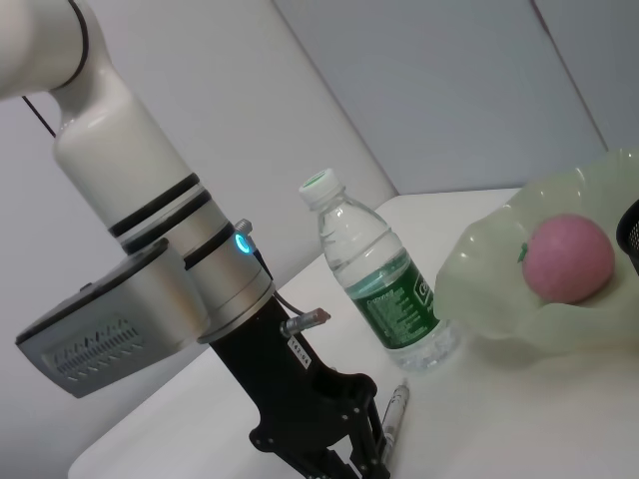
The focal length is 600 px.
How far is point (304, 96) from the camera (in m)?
0.889
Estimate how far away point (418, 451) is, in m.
0.415
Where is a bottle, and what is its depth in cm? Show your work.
Position in the image: (374, 280)
Edges: (313, 177), (437, 364)
Size in pixels = √((437 − 313)² + (364 − 177)²) = 224 px
True size ≈ 18.0 cm
Depth = focal length × true size ÷ size in pixels = 600 × 18.0 ÷ 224 = 48.2 cm
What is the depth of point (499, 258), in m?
0.510
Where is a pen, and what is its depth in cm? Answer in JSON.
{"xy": [394, 415], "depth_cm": 44.6}
